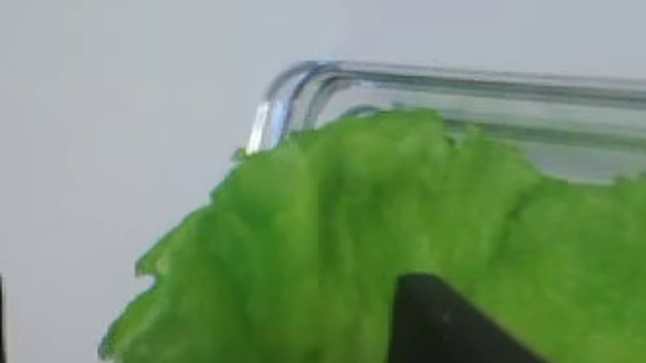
**Could you work out how far sideways the hand needs to shift to line up with the leaf at (326,317)?**
2.2 centimeters to the right

**Along the approach direction, how far must the gripper still advance to reach the leaf at (326,317)?**
around 3.3 centimeters

